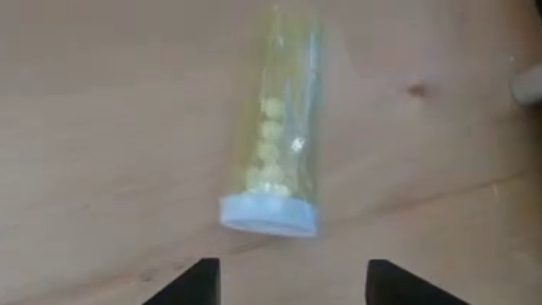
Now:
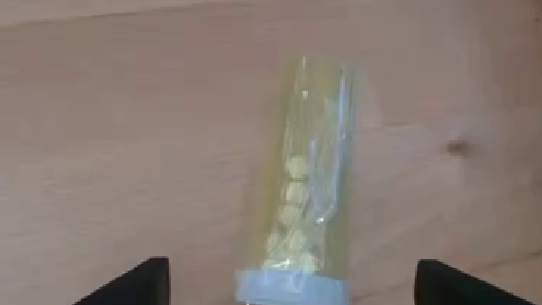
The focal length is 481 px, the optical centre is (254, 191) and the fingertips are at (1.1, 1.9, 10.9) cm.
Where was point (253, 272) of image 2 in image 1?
[234, 199]
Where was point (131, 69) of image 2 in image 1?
[118, 16]
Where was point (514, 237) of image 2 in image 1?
[466, 171]
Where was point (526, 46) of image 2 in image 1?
out of view
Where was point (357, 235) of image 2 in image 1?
[326, 166]
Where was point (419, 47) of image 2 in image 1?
out of view
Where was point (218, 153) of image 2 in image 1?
[201, 94]
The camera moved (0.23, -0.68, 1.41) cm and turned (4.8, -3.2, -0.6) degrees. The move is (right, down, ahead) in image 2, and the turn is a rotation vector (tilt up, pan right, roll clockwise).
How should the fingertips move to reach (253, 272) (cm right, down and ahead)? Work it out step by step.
Same point in image 1: (234, 199)
Lens distortion: small
With the camera's turn undone = (234, 199) rotated by (-4.8, 3.2, 0.6) degrees = (261, 239)
Shift in y = 239 - 272 = -33 px
Pixels from centre = 239 - 191 = 48 px
Depth = (focal length · move down - pixels from centre · move ahead) / shift = (481 · (-0.68) - 48 · 1.41) / (-33) = (-327.08 - 67.68) / (-33) = -394.76 / (-33) = 12.0 cm
Right of the camera = (x - centre x) · depth / focal length = (253 - 254) · 12.0 / 481 = 0.0 cm
Down from the camera = (y - centre y) · depth / focal length = (272 - 191) · 12.0 / 481 = 2.0 cm
Offset = (right, down, depth) - fingertips = (0.0, 2.0, 12.0) - (1.1, 1.9, 10.9) = (-1.1, 0.1, 1.1) cm
Between the fingers? maybe
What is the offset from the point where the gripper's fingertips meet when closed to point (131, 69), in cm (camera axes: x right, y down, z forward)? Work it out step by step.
Same point in image 1: (118, 16)
Lens distortion: small
With the camera's turn undone = (118, 16) rotated by (-4.8, 3.2, 0.6) degrees = (151, 61)
Shift in x = 151 - 131 = 20 px
Pixels from centre = 151 - 254 = -103 px
Depth = (focal length · move right - pixels from centre · move ahead) / shift = (481 · 0.23 - (-103) · 1.41) / 20 = (110.63 - (-145.23)) / 20 = 255.86 / 20 = 12.8 cm
Right of the camera = (x - centre x) · depth / focal length = (131 - 254) · 12.8 / 481 = -3.3 cm
Down from the camera = (y - centre y) · depth / focal length = (69 - 191) · 12.8 / 481 = -3.2 cm
Offset = (right, down, depth) - fingertips = (-3.3, -3.2, 12.8) - (1.1, 1.9, 10.9) = (-4.4, -5.1, 1.9) cm
Between the fingers? no
